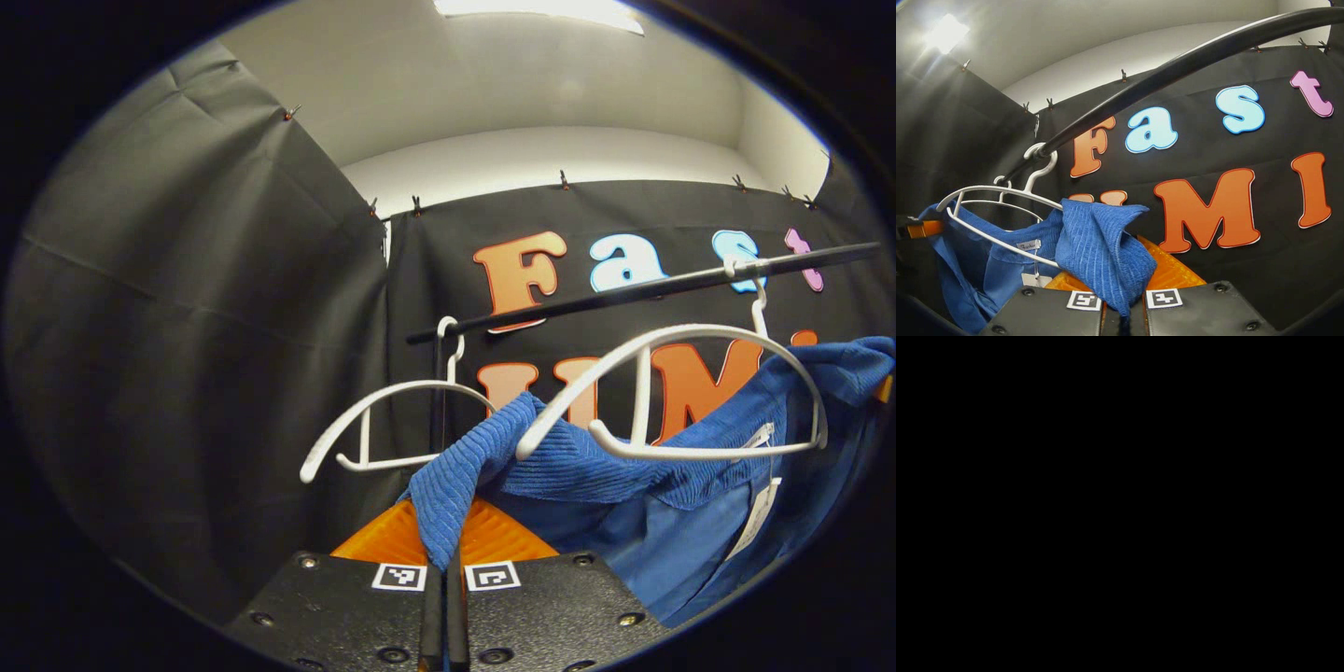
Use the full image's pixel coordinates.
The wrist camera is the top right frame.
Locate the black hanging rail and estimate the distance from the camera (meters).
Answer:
(1179, 65), 0.135 meters

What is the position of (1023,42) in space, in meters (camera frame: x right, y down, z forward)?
(-1.079, -1.529, 1.503)

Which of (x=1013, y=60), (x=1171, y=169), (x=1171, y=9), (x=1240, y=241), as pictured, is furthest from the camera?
(x=1013, y=60)

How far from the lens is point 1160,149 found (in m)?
0.803

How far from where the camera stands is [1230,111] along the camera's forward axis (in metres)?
0.696

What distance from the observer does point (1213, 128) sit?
0.717 meters

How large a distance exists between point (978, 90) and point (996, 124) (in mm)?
295

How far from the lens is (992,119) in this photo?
85.2 centimetres

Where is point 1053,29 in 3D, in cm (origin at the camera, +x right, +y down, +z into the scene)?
(-71.3, -161.3, 144.3)

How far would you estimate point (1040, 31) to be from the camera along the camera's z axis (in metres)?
1.433

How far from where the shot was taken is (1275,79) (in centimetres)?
60.6

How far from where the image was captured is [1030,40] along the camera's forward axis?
152.2 cm

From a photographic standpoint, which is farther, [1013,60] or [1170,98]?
[1013,60]

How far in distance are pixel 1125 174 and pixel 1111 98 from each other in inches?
26.20

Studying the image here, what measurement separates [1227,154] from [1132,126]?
1.520 feet

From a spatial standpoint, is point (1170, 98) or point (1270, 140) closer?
point (1270, 140)

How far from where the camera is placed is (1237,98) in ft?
2.274

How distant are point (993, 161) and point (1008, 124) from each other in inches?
10.35
